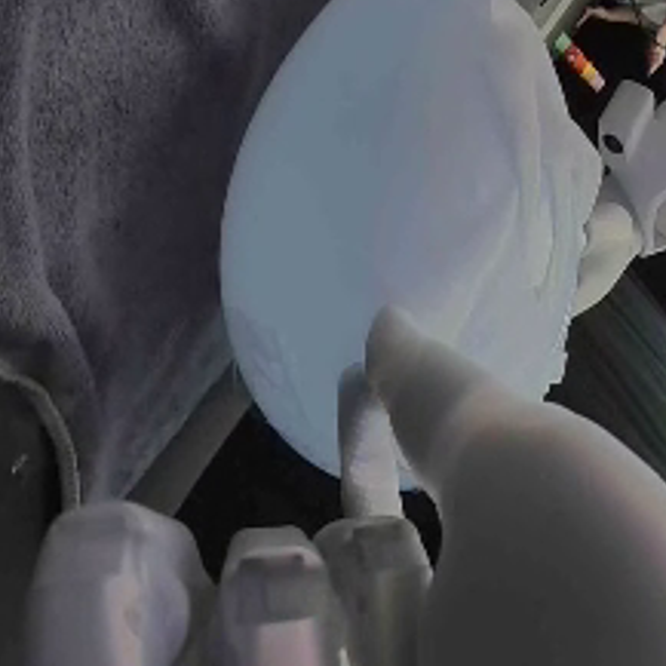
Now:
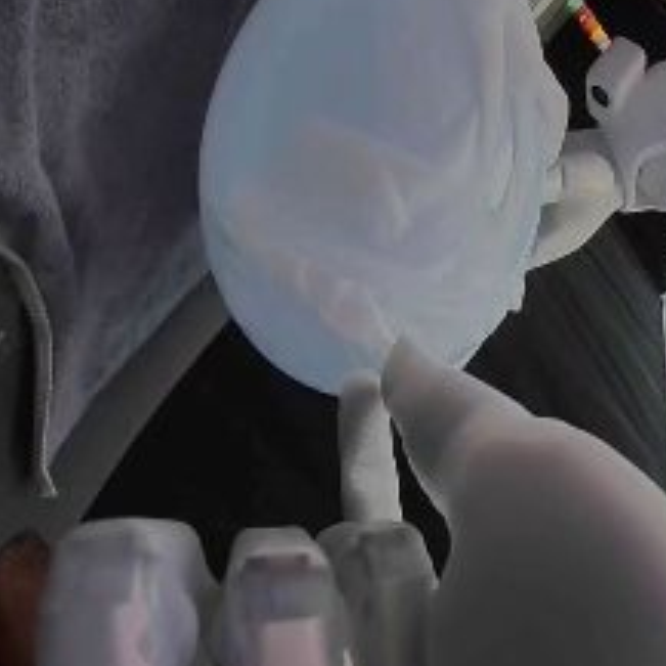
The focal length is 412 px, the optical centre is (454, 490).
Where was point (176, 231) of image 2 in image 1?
[198, 326]
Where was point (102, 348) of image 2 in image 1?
[130, 453]
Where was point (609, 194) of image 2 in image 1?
[629, 242]
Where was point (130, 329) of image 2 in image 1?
[156, 430]
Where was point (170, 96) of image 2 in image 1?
[184, 195]
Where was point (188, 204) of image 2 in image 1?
[209, 299]
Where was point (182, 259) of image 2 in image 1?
[206, 353]
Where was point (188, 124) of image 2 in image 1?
[205, 220]
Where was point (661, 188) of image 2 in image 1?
out of view
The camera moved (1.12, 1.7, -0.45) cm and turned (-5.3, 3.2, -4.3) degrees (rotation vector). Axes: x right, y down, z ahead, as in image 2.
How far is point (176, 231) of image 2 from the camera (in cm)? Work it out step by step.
Same point in image 1: (198, 326)
Lens distortion: too large to triangulate
Depth ≈ 18.6 cm
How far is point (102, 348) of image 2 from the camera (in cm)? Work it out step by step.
Same point in image 1: (130, 453)
Lens distortion: too large to triangulate
Depth ≈ 17.6 cm
